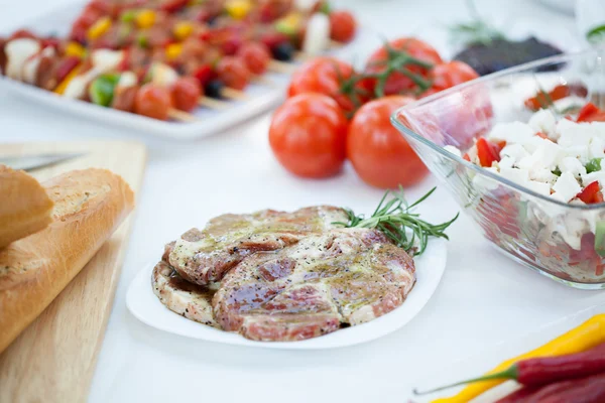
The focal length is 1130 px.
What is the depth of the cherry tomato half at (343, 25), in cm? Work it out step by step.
Edges: (343, 10), (343, 43)
Actual span ≈ 3.6 cm
Span in pixels = 43 - 10 = 33 px
Distance from the camera = focal length * actual span / span in pixels = 1130 * 3.6 / 33 = 123.3 cm
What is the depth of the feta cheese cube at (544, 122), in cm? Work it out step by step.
Edges: (547, 109), (548, 137)
Actual span ≈ 2.1 cm
Span in pixels = sqrt((548 - 547)^2 + (137 - 109)^2) = 28 px
Distance from the camera = focal length * actual span / span in pixels = 1130 * 2.1 / 28 = 84.8 cm
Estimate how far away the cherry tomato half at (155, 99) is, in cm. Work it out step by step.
Edges: (135, 96), (172, 106)
Actual span ≈ 3.5 cm
Span in pixels = sqrt((172 - 135)^2 + (106 - 96)^2) = 38 px
Distance from the camera = focal length * actual span / span in pixels = 1130 * 3.5 / 38 = 104.1 cm
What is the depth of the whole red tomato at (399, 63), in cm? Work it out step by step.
Edges: (367, 62), (443, 62)
Actual span ≈ 6.6 cm
Span in pixels = 443 - 367 = 76 px
Distance from the camera = focal length * actual span / span in pixels = 1130 * 6.6 / 76 = 98.1 cm
